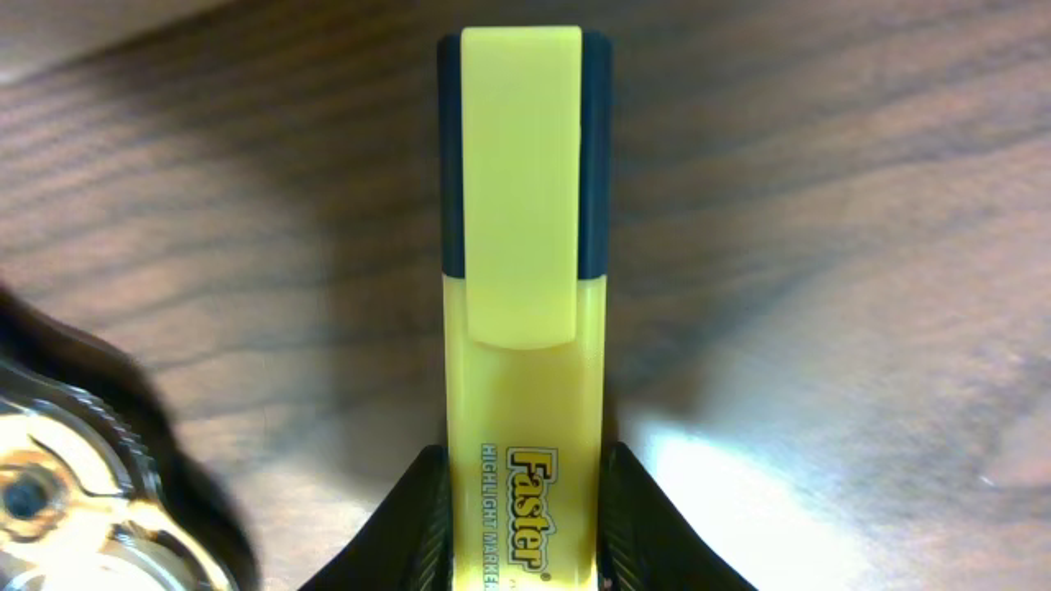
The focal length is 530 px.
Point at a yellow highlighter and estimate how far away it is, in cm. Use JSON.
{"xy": [523, 74], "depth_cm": 6.8}
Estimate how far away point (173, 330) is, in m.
0.10
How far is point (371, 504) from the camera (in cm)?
10.4
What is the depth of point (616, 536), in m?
0.07
